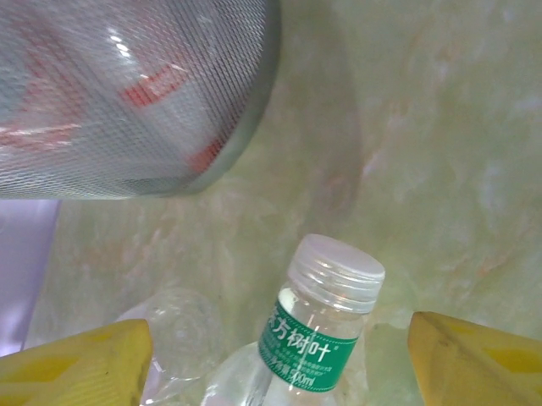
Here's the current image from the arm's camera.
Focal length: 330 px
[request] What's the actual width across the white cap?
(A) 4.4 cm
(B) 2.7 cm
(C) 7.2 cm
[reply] B
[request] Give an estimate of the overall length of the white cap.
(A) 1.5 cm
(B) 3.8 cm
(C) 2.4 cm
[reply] B
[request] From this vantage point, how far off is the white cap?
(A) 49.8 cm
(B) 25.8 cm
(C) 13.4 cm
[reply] C
